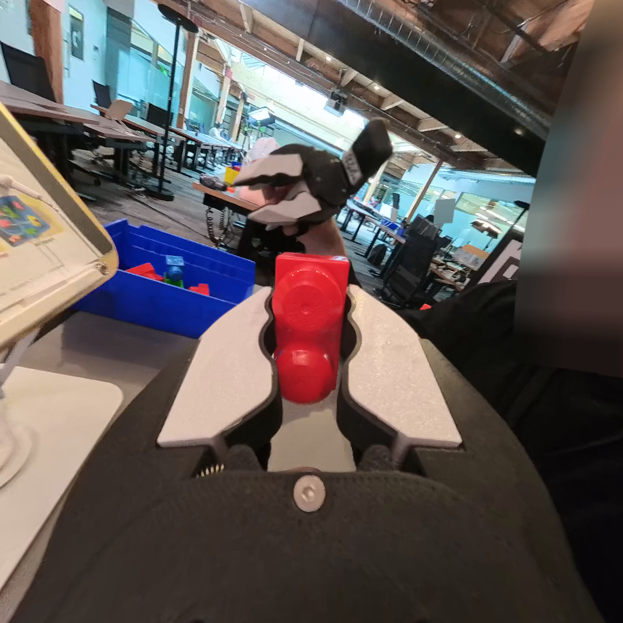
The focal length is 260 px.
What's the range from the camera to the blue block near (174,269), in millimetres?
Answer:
Estimated at 513mm.
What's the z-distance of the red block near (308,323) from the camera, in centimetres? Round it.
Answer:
It's about 10cm away.
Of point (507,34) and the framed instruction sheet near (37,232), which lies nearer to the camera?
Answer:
The framed instruction sheet near (37,232), it seems.
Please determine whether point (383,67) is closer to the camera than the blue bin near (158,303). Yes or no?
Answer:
No
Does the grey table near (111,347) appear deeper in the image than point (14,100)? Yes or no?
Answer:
No
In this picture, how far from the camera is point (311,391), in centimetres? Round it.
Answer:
Around 10cm.
